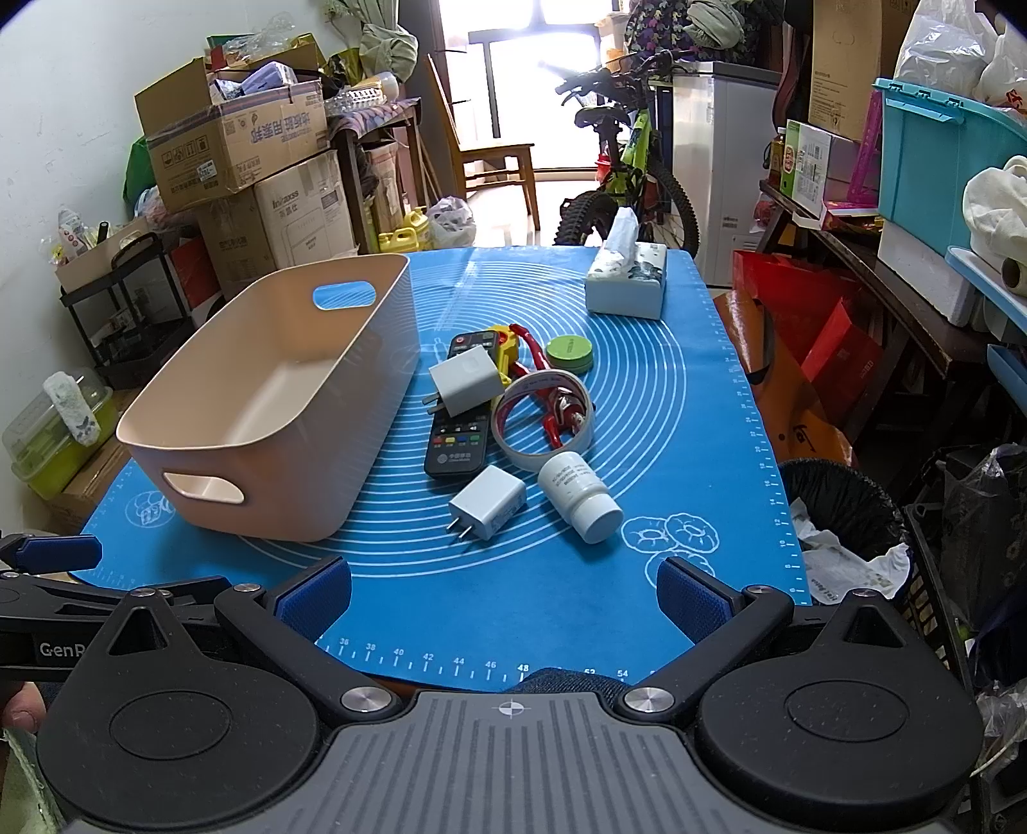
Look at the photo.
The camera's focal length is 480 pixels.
### relative to the large white charger at x=465, y=381, is the empty beige bin at x=308, y=359 left or right in the picture?
left

### Direction check: does moving the black remote to the black waste basket at x=841, y=512 mean going left or right in the image?
right

### With respect to the small white charger at x=487, y=503, what is the relative position of the black remote at x=456, y=442 along the camera's left/right, up/down and forward/back axes?
2.8 cm to the left / 4.4 cm up / 4.8 cm forward

### Which direction in the image, down or up, should the small white charger at x=487, y=503 be moved toward the tissue box at x=626, y=283?
up

